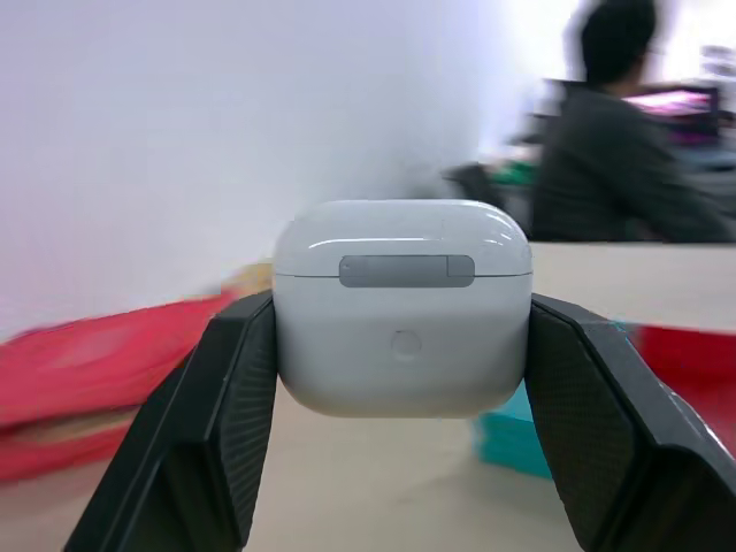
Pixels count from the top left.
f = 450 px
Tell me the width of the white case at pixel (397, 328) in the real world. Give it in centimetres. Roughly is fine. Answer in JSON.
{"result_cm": 5}
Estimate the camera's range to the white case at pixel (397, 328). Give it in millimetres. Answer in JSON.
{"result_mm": 86}
